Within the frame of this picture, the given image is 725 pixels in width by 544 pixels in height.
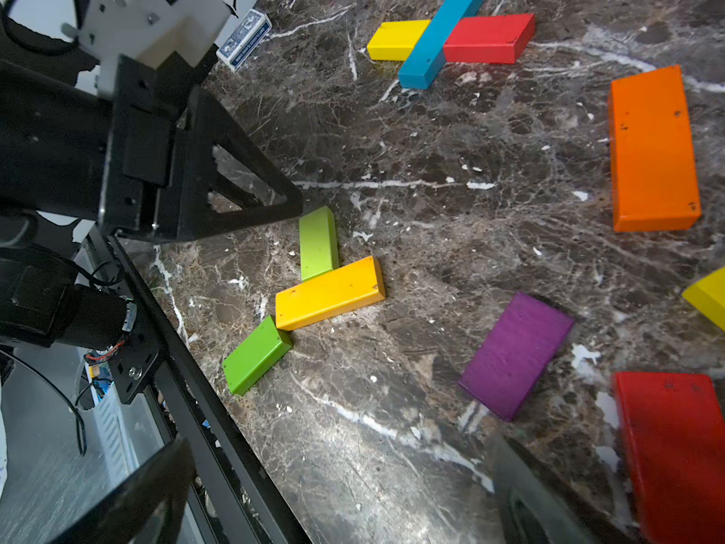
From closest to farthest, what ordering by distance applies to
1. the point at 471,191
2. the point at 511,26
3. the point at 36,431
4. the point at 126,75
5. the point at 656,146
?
the point at 126,75, the point at 656,146, the point at 471,191, the point at 511,26, the point at 36,431

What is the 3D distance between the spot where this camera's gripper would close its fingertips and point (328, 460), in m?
0.12

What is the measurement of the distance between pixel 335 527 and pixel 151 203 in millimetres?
198

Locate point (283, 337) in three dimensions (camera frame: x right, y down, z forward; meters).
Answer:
(-0.064, 0.050, 0.239)

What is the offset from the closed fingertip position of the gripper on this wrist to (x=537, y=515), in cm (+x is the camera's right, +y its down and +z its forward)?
(4.8, 0.0, -2.0)

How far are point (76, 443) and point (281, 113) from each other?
0.44 metres

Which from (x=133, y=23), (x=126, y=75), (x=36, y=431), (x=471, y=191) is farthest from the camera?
(x=36, y=431)

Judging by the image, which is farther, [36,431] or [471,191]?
[36,431]

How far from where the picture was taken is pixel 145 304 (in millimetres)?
362

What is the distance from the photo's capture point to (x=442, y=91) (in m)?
0.27

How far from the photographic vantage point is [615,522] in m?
0.14

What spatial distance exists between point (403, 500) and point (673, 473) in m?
0.12

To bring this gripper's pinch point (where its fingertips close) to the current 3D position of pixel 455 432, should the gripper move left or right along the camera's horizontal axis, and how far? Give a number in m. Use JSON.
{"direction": "right", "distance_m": 0.060}

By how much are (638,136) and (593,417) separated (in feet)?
0.46

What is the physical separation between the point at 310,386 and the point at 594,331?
0.577 feet

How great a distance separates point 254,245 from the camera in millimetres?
311

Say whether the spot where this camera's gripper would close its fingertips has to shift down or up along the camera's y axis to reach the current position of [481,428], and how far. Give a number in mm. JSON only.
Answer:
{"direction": "down", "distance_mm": 27}

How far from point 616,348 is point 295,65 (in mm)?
439

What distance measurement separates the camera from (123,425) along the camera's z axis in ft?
0.96

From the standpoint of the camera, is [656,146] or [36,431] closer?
[656,146]

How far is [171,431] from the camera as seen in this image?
26.9 centimetres

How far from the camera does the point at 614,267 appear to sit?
6.89 inches

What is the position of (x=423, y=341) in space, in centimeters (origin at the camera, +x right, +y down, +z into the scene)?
(3.9, 4.2, 20.2)

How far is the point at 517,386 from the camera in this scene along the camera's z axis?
160mm

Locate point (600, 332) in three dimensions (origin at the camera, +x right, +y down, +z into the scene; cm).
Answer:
(12.0, 2.9, 16.7)

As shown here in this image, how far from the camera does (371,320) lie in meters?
0.22

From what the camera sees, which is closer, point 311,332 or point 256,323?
point 311,332
